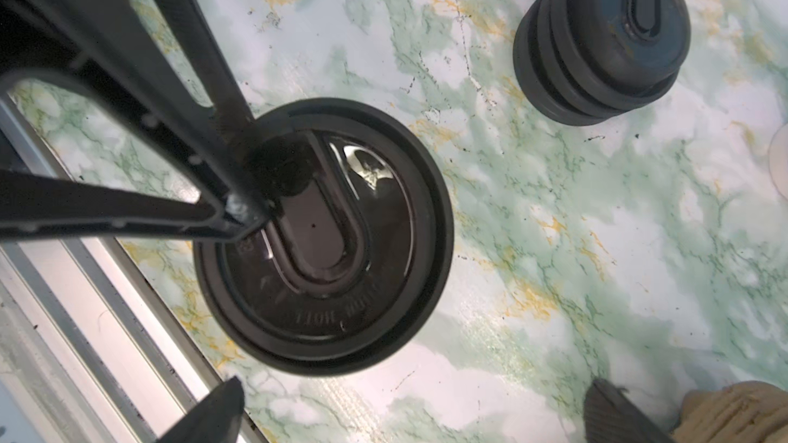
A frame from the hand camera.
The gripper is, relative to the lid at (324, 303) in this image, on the right.
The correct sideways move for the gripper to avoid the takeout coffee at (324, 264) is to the right.
